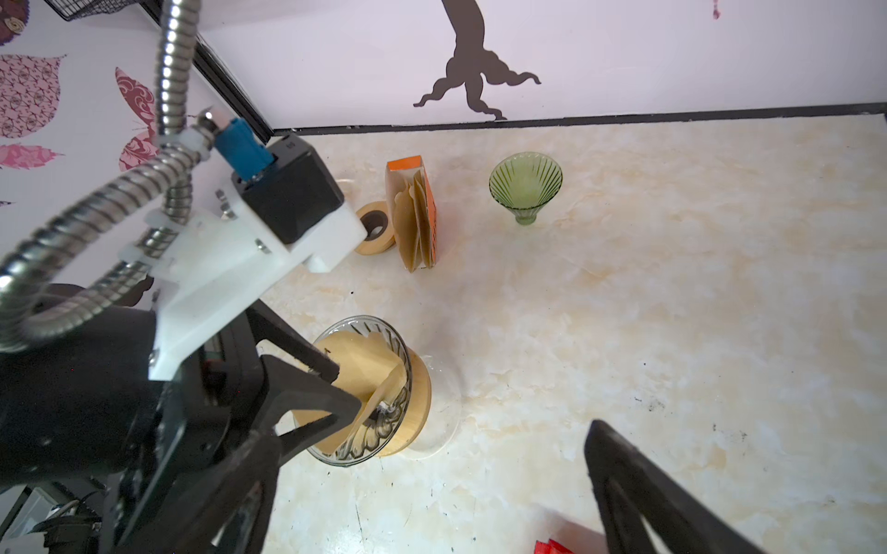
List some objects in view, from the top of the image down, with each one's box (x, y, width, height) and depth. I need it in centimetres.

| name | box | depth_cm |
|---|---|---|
| green glass cup | [489, 152, 74, 73] | 45.1 |
| orange cardboard box | [385, 156, 52, 116] | 45.6 |
| tan tape roll | [378, 348, 54, 108] | 28.8 |

